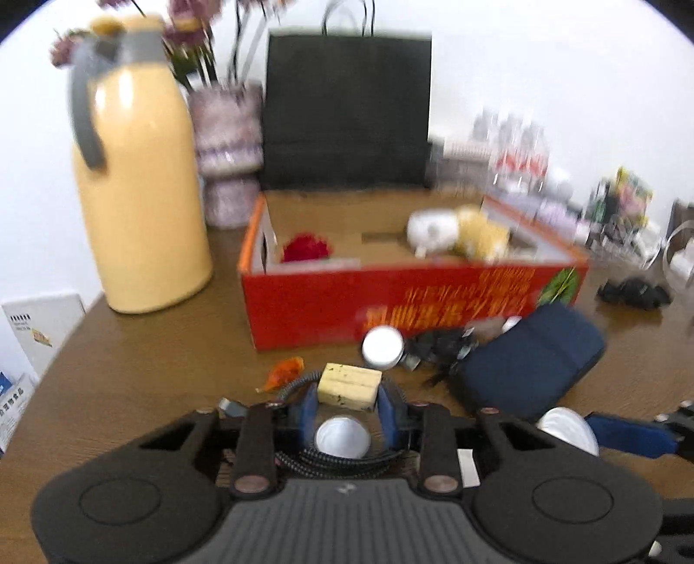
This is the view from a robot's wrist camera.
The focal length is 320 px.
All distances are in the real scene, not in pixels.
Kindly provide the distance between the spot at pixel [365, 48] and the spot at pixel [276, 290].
0.404 m.
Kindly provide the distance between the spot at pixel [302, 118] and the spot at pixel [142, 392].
0.414 m.
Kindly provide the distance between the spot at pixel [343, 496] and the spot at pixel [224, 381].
0.185 m.
